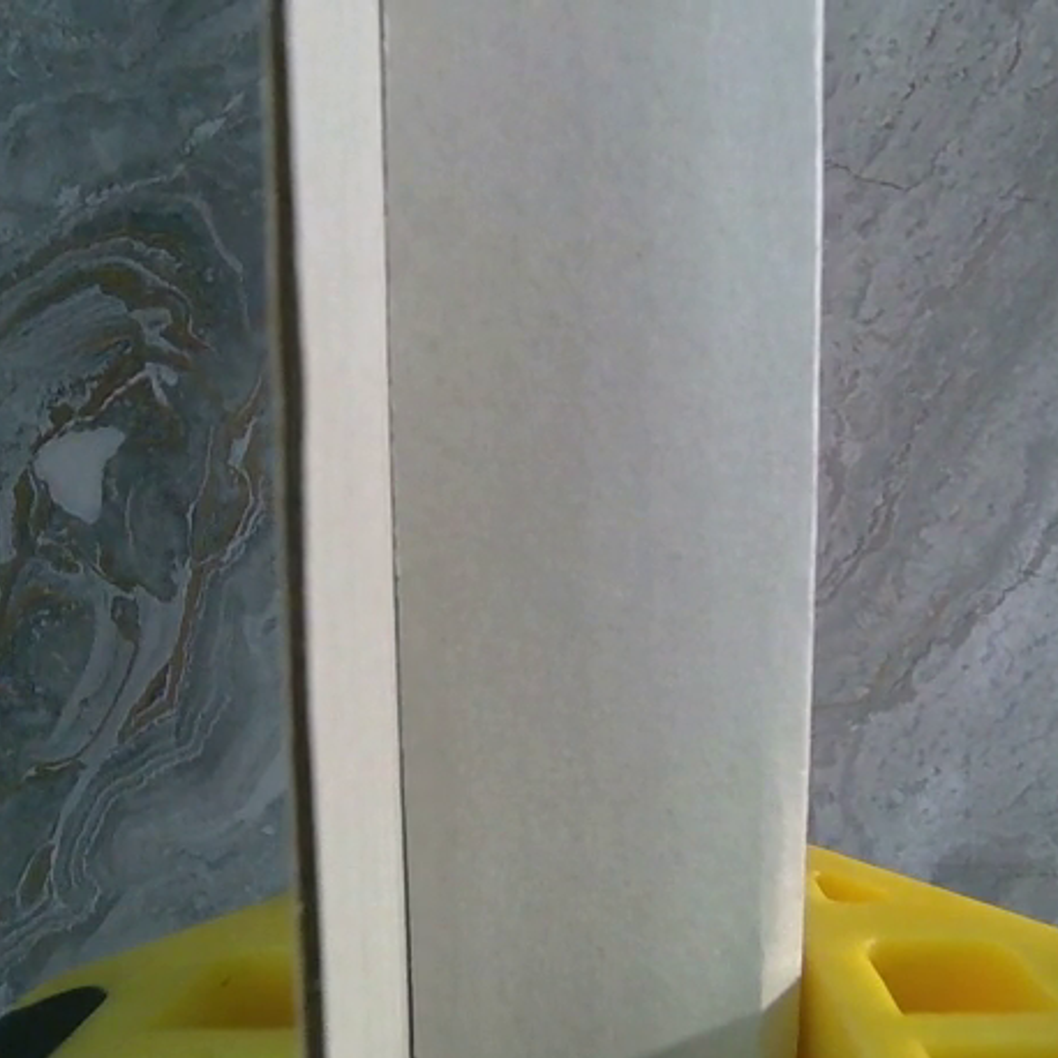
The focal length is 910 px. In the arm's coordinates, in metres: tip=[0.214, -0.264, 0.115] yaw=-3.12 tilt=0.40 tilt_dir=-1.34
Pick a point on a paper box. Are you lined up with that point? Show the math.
Paper box: pixel (580, 555)
Spot straight below the gripper: (603, 896)
Error right in the picture ≈ 0.002 m
Error up in the picture ≈ 0.037 m
Picture right, in the arm's axes = (cos(yaw), sin(yaw)) = (cos(-3.12), sin(-3.12)) = (-1.000, -0.022)
Picture up, in the arm's axes = (-sin(yaw), cos(yaw)) = (0.022, -1.000)
Move = error right × picture right + error up × picture up = 0.002 × (-1.000, -0.022) + 0.037 × (0.022, -1.000) = (-0.001, -0.037) m
Target = tip + move = (0.214, -0.264) + (-0.001, -0.037) = (0.213, -0.301) m
Length of the move = √((-0.001)² + (-0.037)²) = 0.037 m
Lined up (within 0.02 m)? 0.037 ≥ 0.02, so no
